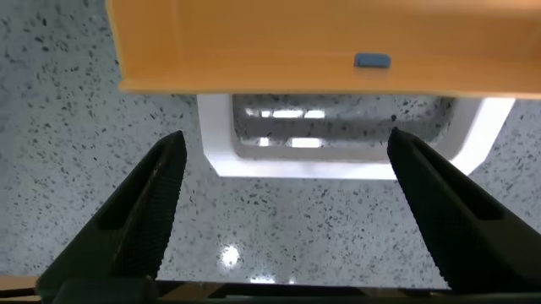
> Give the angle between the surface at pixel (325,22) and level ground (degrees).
5
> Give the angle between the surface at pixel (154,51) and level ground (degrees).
88
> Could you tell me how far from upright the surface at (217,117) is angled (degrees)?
86
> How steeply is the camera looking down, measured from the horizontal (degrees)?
62
